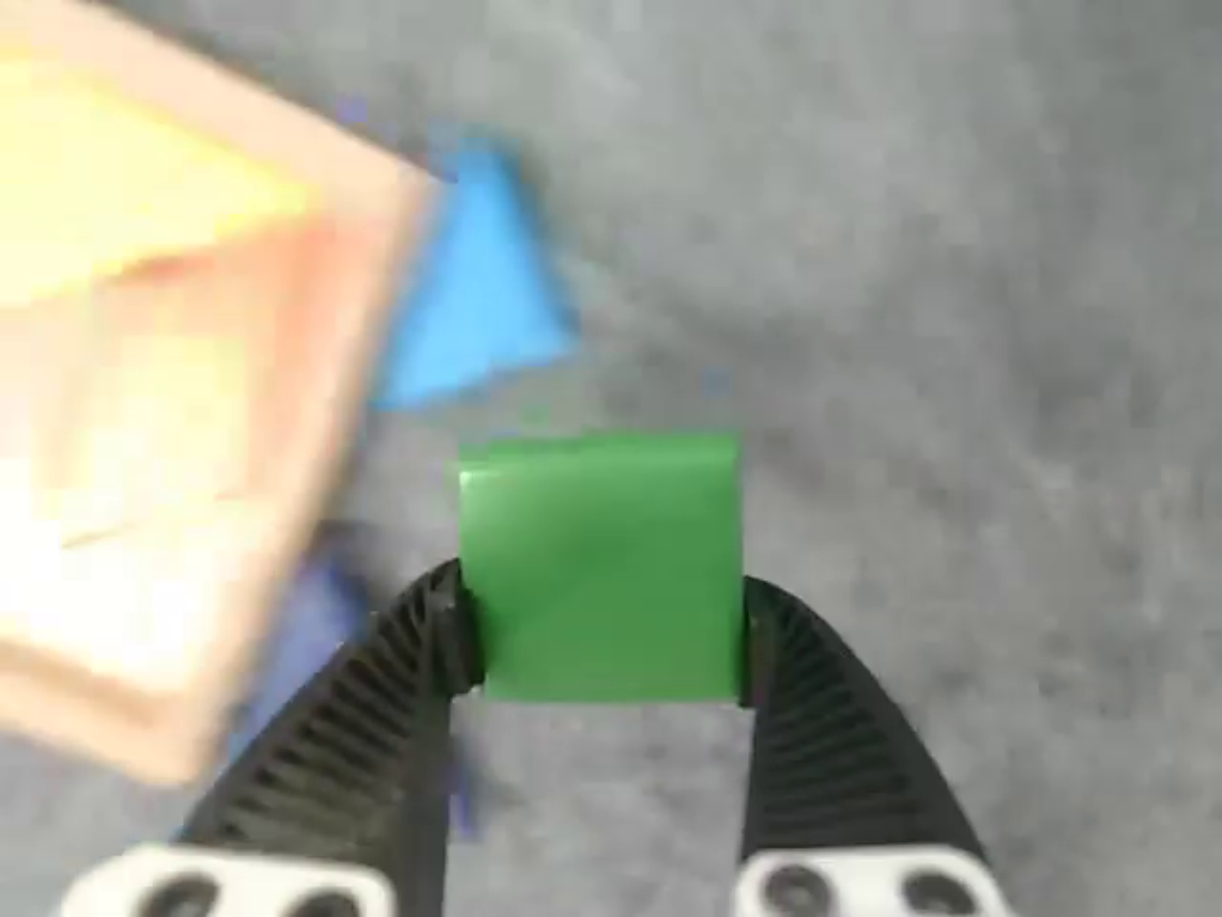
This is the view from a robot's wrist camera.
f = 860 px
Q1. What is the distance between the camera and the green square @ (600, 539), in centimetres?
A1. Approximately 11.6 cm

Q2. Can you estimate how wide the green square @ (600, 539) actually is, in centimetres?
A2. Approximately 3.7 cm

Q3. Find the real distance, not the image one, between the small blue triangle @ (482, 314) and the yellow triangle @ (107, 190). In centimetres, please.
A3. Approximately 5.8 cm

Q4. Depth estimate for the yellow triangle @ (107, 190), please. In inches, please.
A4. Approximately 5.2 in

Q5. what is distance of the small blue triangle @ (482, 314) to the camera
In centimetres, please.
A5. Approximately 13.9 cm

